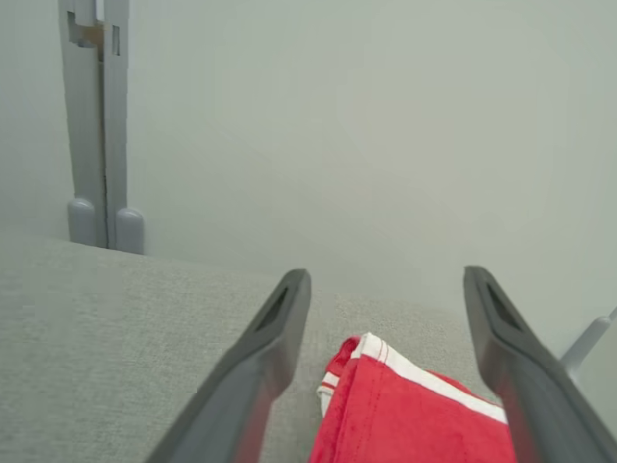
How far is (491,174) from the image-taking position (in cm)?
60.0

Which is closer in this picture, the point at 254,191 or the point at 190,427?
the point at 190,427

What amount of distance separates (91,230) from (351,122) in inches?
18.06

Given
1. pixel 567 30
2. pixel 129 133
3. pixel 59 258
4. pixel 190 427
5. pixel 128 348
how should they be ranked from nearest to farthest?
pixel 190 427, pixel 128 348, pixel 59 258, pixel 567 30, pixel 129 133

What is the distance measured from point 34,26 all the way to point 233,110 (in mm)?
254

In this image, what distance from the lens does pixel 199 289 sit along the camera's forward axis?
0.368 meters

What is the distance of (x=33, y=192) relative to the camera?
65.3cm

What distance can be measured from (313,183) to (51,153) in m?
0.384

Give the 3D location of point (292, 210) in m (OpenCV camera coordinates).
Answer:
(-0.024, -0.035, 0.654)

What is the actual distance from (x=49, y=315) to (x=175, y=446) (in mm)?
293

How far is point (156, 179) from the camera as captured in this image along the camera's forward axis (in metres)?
0.638

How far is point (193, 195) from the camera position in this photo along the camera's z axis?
2.129ft

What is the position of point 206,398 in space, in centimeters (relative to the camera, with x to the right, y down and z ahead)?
(-1.8, 3.0, 7.0)

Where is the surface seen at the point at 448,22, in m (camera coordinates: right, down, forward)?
(0.185, -0.277, 0.496)

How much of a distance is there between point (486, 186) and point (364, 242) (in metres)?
0.229

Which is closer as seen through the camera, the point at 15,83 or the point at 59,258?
the point at 59,258

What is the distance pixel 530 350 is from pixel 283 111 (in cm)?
54.3

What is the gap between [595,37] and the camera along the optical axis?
0.487 m

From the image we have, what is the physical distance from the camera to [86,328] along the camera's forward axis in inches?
11.77

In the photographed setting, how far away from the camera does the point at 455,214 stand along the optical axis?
0.643m

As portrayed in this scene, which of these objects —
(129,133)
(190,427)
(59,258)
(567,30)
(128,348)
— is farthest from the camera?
(129,133)

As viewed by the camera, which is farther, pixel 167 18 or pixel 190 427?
pixel 167 18

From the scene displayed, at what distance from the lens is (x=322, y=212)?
0.653m
